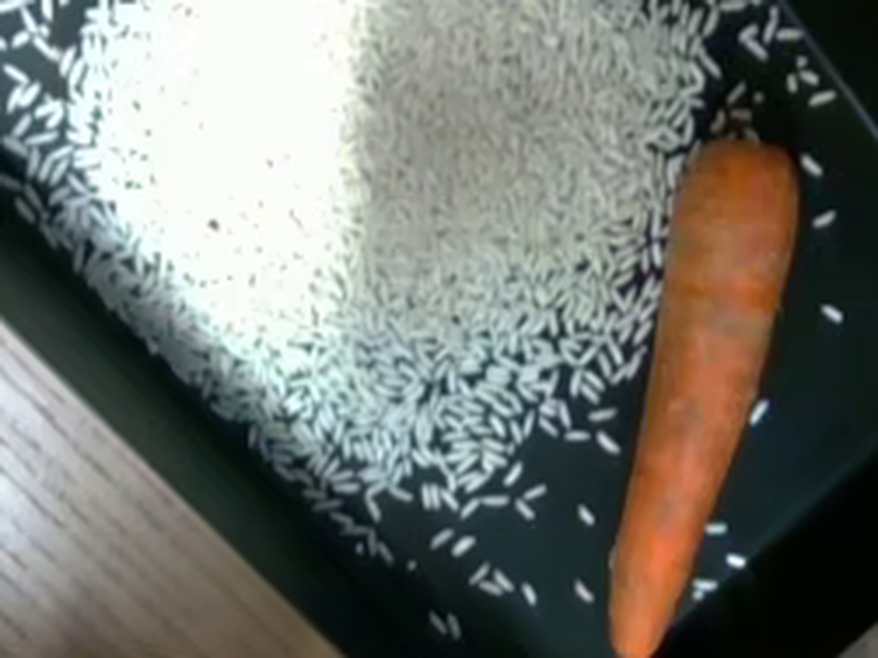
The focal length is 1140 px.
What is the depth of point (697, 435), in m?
0.27
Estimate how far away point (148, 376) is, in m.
0.26
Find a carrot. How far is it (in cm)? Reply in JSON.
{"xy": [708, 397], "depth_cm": 26.2}
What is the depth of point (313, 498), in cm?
27.7
